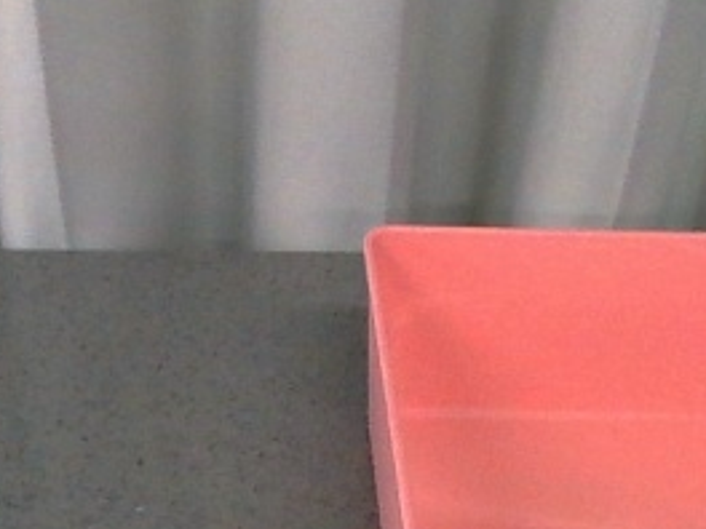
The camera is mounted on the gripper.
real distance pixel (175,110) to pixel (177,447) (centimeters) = 23
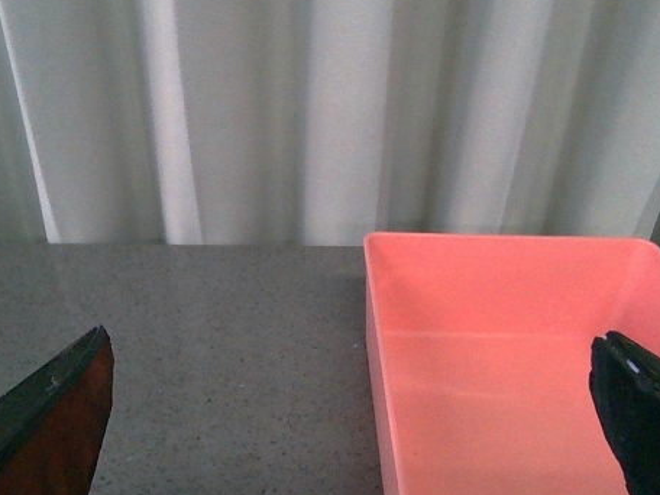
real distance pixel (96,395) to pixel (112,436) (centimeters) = 39
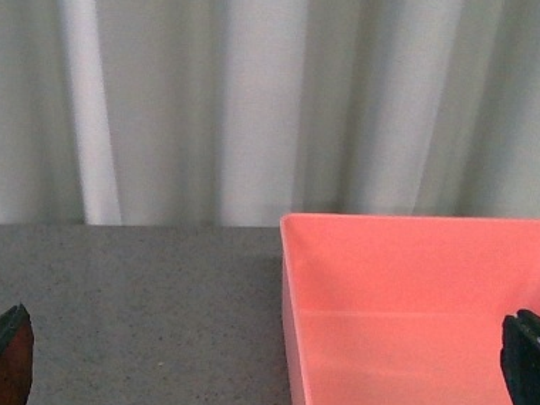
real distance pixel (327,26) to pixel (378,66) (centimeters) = 7
